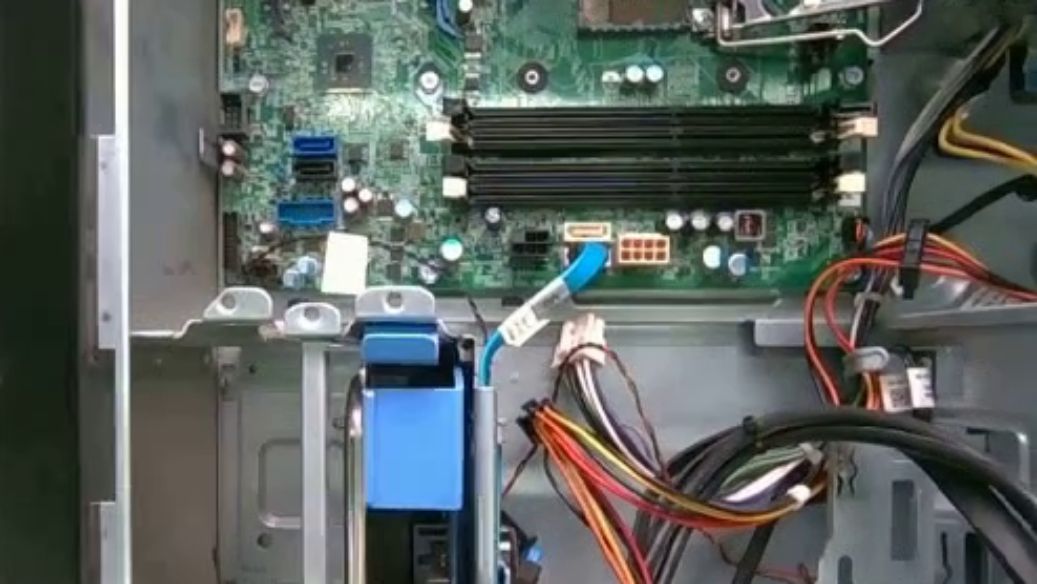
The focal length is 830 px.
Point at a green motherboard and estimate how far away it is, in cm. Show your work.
Location: (511, 3)
Edge pixels: (221, 74), (868, 74)
Span in pixels = 868 - 221 = 647 px
Physical span: about 24.7 cm
Distance from the camera = focal length * physical span / span in pixels = 830 * 24.7 / 647 = 31.7 cm
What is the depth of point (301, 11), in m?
0.32
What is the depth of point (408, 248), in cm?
32.3
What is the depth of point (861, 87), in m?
0.31
